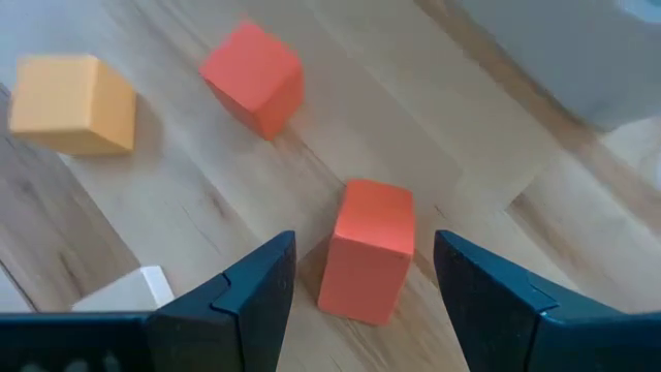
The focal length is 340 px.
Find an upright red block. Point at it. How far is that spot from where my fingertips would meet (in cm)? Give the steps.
Where the fingertips would meet: pixel (369, 244), depth ≈ 10.9 cm
Upright red block: pixel (368, 253), depth ≈ 12.0 cm
Ahead = object depth - fingertip depth = 12.0 - 10.9 = 1.1 cm
Right of the fingertips ≈ 0.1 cm
Down from the fingertips ≈ 0.5 cm
Distance = √(ahead² + right² + down²) = √(1.1² + 0.1² + 0.5²) = 1.2 cm
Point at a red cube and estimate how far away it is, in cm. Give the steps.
Pixel: (253, 75)
Edge pixels: (220, 45), (296, 111)
Apparent size = √((296 - 220)² + (111 - 45)²) = 101 px
Actual size ≈ 4.0 cm
Distance = focal length · actual size / apparent size = 340 · 4.0 / 101 = 13.5 cm
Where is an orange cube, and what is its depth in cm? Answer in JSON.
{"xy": [71, 103], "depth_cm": 12.4}
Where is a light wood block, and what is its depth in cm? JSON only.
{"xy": [127, 289], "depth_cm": 12.7}
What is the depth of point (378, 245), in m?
0.119
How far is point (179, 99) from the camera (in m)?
0.156
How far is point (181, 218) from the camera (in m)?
0.145
